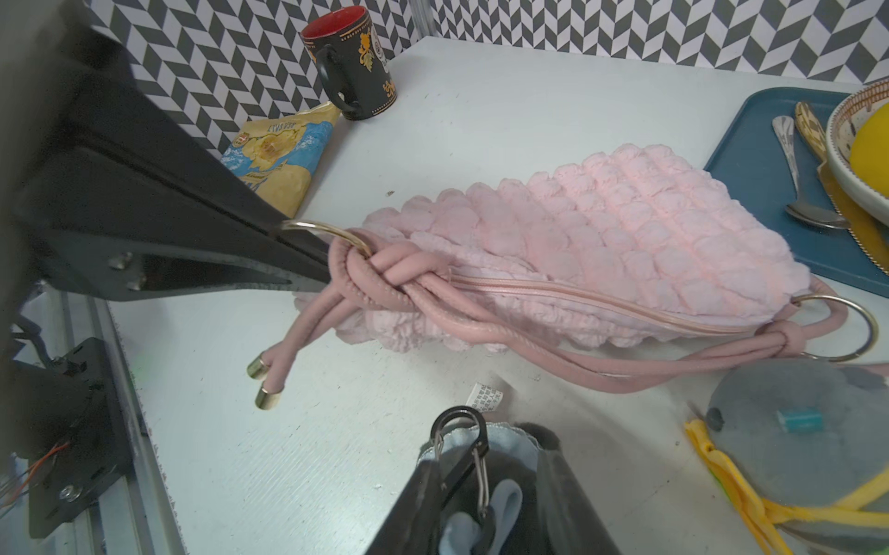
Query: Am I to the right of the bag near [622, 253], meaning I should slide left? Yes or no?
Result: no
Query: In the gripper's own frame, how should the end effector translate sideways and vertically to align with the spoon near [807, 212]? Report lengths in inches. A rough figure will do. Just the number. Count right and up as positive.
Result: (10, 1)
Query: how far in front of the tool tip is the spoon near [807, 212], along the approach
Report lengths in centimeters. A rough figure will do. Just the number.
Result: 18
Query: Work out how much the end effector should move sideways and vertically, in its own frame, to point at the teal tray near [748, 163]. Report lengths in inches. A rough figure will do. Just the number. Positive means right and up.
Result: (10, 2)
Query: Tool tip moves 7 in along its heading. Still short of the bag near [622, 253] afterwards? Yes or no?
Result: no
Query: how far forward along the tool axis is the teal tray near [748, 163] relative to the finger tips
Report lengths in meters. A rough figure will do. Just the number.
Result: 0.25
